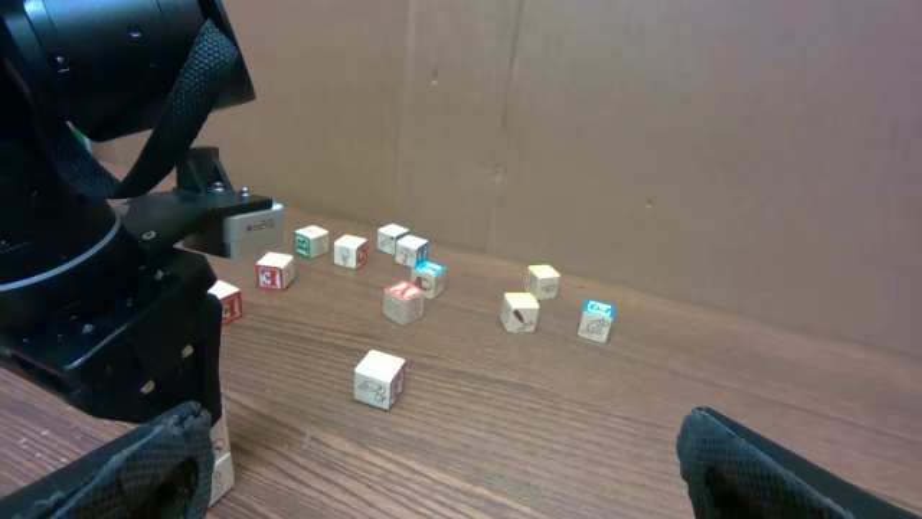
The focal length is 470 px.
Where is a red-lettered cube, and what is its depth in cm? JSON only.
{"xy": [277, 264], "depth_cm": 49.4}
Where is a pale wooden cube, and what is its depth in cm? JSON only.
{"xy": [379, 369], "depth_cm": 35.8}
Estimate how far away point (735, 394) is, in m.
0.425
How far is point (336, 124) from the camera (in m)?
0.680
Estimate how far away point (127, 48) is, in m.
0.143
